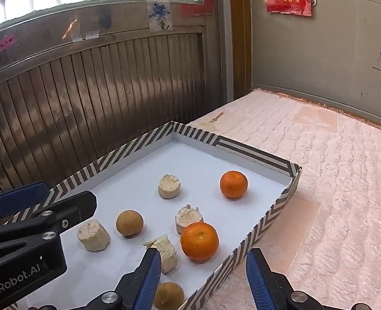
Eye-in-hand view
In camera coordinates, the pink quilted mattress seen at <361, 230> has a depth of 19cm.
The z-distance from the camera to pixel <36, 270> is 6cm.
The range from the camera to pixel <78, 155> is 43cm.
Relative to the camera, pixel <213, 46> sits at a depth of 67cm.
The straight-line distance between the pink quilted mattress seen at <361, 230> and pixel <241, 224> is 15cm.
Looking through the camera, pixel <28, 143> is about 33cm away.
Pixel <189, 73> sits 63cm from the camera.
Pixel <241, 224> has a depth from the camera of 22cm.
